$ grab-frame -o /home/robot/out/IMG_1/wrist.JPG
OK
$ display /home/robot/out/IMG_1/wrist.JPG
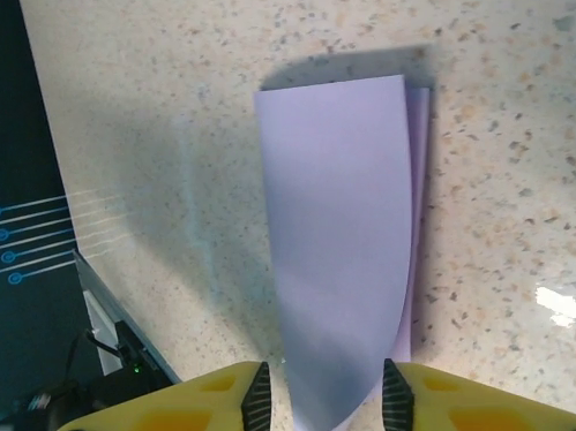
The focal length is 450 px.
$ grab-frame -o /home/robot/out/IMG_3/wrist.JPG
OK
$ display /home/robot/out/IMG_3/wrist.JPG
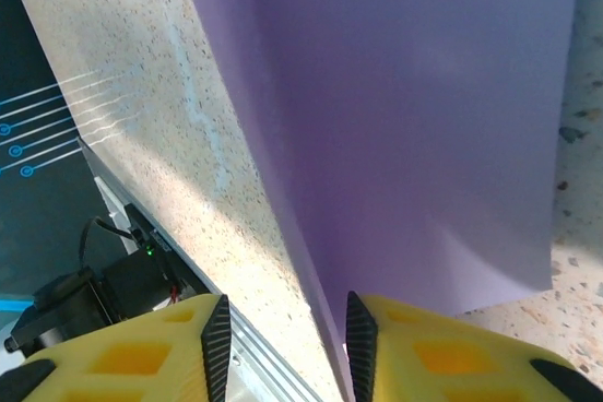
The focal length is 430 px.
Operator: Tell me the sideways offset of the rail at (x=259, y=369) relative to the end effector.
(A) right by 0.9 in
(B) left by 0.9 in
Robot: B
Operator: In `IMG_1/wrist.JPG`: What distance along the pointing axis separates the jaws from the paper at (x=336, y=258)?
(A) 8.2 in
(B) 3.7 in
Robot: B
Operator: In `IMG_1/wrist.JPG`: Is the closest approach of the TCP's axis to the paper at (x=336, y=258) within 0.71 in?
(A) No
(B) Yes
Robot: A
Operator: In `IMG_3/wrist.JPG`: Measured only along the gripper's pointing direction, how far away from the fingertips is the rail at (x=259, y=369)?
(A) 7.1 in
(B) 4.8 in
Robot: A
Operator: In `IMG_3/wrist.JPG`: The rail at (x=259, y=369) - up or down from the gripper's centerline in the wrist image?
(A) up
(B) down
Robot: B
